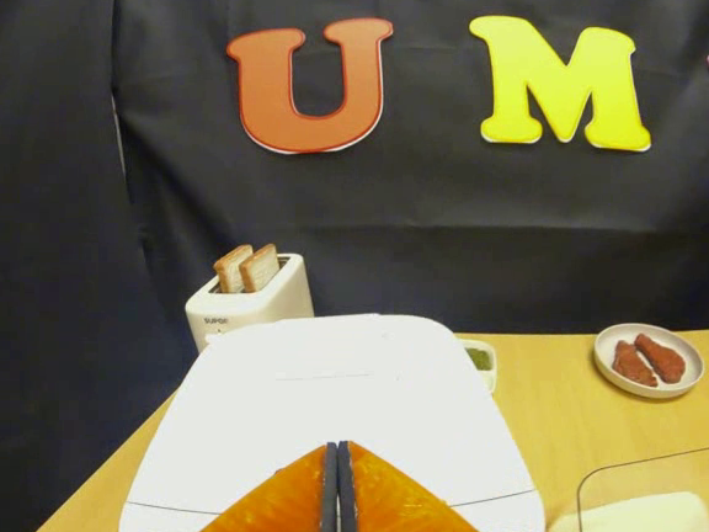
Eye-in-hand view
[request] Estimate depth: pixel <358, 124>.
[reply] Somewhere near 68.4 cm.
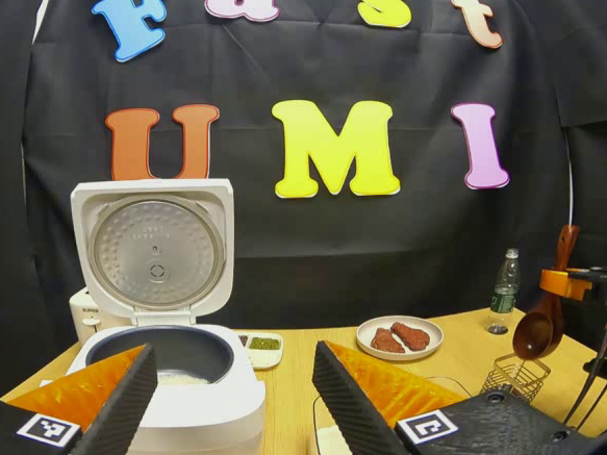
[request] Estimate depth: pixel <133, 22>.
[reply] Somewhere near 74.3 cm.
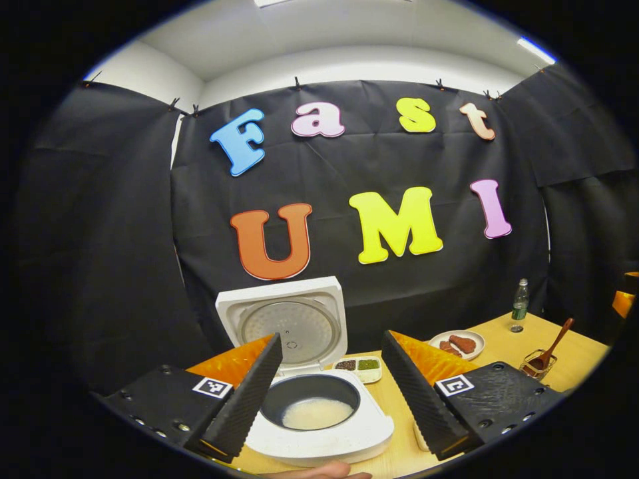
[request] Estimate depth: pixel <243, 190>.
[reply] Somewhere near 82.0 cm.
